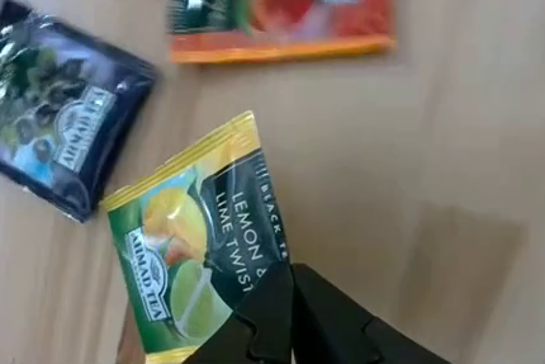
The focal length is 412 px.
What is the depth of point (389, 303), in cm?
13.4
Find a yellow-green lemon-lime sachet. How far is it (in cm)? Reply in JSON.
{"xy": [188, 241], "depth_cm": 12.9}
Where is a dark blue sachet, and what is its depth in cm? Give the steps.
Location: (54, 109)
Endpoints: (12, 179), (81, 30)
Size in pixels = sqrt((81 - 12)**2 + (179 - 30)**2) = 164 px
Actual size ~ 6.5 cm
Distance from the camera = focal length * actual size / size in pixels = 412 * 6.5 / 164 = 16.3 cm
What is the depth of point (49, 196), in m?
0.160
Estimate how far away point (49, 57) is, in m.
0.160
